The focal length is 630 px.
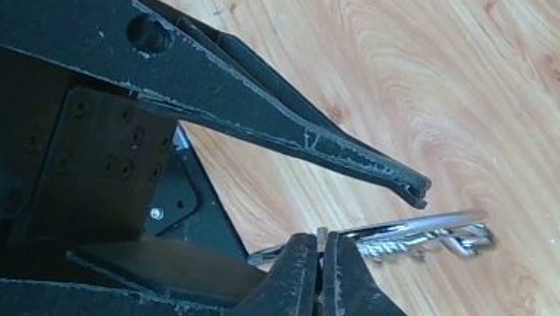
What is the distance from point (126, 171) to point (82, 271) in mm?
39

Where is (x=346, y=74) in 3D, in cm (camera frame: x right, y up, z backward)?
(5.3, 6.5, -49.3)

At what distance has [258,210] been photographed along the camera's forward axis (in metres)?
0.502

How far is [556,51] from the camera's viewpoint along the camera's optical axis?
1.455 ft

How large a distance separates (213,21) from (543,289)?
337 millimetres

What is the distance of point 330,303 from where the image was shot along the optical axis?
0.097m

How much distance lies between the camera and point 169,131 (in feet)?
0.610

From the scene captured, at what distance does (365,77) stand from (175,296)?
368 millimetres

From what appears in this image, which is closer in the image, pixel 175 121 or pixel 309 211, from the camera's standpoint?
pixel 175 121

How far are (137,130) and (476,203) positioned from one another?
33.2 cm

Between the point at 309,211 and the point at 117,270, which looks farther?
the point at 309,211

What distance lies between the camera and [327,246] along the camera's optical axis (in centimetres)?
13.0

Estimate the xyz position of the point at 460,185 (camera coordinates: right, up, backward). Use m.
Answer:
(0.133, -0.021, -0.453)

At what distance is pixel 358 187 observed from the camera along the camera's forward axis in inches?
18.82

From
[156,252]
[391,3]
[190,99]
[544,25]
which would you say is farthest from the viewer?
[391,3]

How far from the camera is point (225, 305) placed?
0.148 meters

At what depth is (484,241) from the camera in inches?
17.38

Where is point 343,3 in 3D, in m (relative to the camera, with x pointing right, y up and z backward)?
(0.052, 0.123, -0.502)

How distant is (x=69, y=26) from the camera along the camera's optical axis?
118mm

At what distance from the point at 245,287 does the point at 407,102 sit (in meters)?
0.338

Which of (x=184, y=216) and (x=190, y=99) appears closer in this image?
(x=190, y=99)

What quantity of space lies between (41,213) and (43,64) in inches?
1.42

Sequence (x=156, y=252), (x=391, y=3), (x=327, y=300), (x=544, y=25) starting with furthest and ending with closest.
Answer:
(x=391, y=3), (x=544, y=25), (x=156, y=252), (x=327, y=300)
